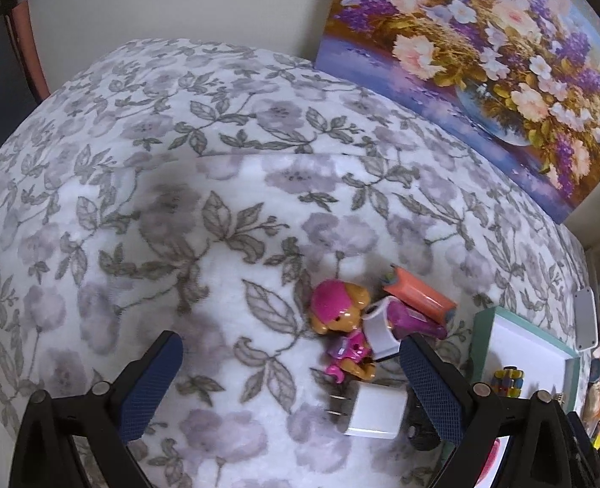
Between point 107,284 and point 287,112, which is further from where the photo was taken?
point 287,112

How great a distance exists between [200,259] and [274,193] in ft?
0.301

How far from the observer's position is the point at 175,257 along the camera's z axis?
0.198 metres

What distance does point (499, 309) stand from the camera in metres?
0.200

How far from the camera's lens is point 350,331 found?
6.96 inches

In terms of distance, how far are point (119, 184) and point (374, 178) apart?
270 millimetres

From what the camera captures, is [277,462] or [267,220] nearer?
[277,462]

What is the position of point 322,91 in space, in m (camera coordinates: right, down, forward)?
(0.035, -0.225, 0.337)

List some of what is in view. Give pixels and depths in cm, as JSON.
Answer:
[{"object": "toy dog", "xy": [342, 322], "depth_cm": 17.3}, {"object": "white charger", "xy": [376, 416], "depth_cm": 14.8}]

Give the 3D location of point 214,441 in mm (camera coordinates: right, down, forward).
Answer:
(-61, 143, 143)

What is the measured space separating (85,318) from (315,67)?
1.530ft

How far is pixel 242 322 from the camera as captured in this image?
7.36 inches

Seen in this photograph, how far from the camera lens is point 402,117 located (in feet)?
1.128

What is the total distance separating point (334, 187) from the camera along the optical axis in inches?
10.11

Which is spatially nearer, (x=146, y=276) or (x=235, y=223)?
(x=146, y=276)

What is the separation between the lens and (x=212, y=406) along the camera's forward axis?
155 mm

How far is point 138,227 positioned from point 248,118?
0.179m

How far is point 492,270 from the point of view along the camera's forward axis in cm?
24.6
